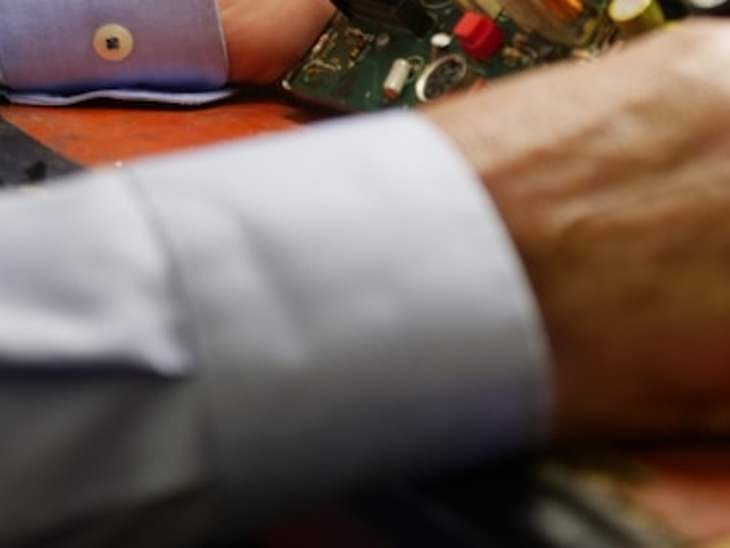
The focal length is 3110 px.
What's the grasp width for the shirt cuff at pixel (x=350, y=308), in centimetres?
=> That'd be about 9.9 cm.
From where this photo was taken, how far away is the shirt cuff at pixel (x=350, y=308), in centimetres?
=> 86.0 cm, roughly.
